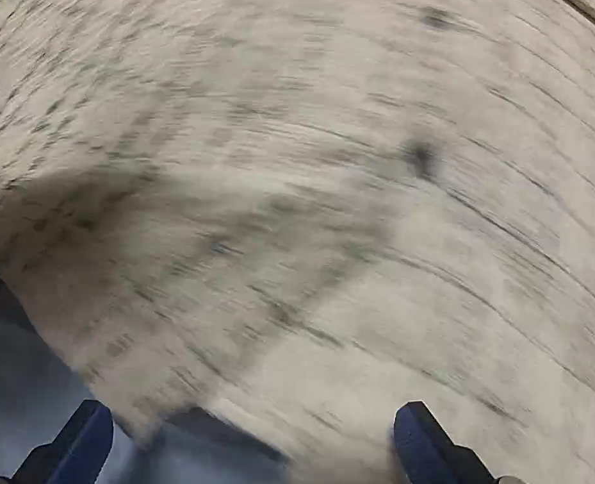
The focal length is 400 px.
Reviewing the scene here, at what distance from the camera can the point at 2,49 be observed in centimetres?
15.7

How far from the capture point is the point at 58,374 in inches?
5.06

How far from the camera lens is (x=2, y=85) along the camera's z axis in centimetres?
15.3

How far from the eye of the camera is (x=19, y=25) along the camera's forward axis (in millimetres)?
161

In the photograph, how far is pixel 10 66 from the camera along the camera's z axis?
0.510ft

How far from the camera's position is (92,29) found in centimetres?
16.4
